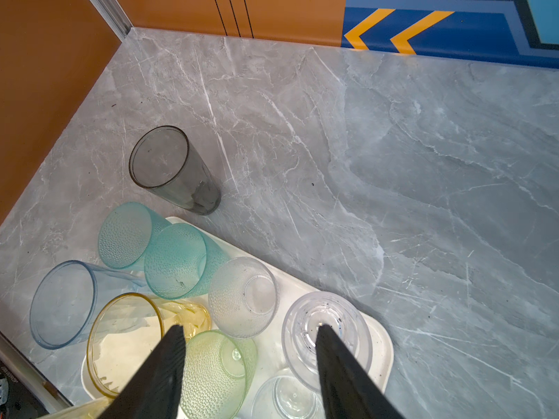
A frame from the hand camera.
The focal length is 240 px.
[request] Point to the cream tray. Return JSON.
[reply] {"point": [379, 348]}
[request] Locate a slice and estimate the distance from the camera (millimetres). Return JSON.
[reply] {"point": null, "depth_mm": null}
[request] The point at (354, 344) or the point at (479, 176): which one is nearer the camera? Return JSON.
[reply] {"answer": "point at (354, 344)"}
